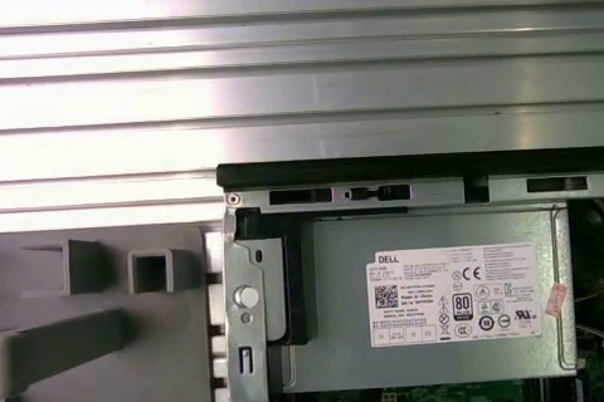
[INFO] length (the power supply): 12.1 cm
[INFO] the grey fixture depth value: 36.9 cm
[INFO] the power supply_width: 8.1 cm
